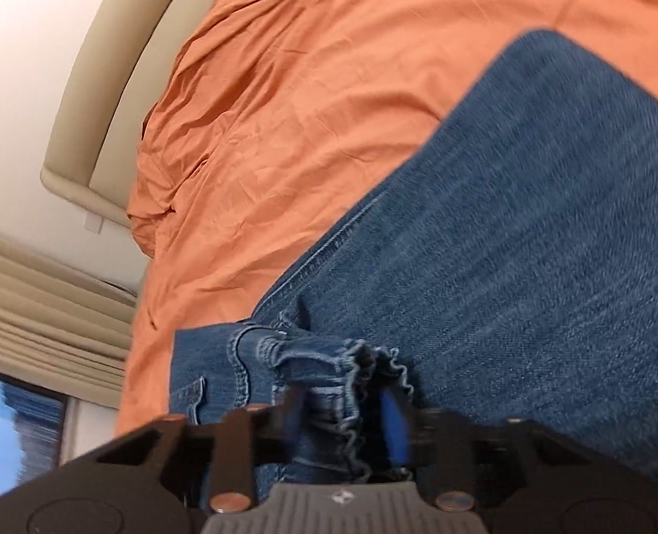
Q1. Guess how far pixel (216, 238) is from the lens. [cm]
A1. 50.3 cm

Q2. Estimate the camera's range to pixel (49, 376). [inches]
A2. 45.4 in

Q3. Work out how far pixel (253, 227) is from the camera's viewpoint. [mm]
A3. 406 mm

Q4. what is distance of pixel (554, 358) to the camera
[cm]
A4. 11.7 cm

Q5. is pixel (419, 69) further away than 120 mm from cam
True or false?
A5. true

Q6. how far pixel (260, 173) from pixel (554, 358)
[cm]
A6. 40.4 cm

